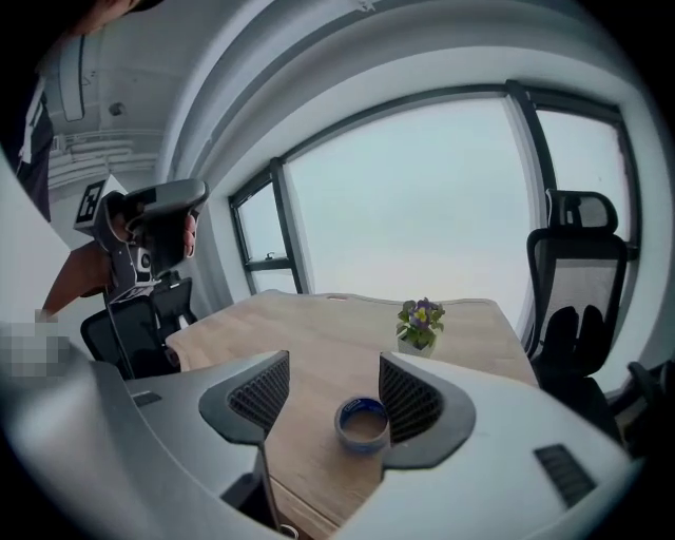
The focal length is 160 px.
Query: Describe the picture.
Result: A fisheye view past open gripper jaws shows a table with a roll of tape and a small potted flower, with black office chairs and large windows around it and part of a person and another device at the left.
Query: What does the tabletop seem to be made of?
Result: Light-coloured wood
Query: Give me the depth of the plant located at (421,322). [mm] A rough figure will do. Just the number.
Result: 276
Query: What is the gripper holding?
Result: The gripper is open and doesn't appear to be holding anything.
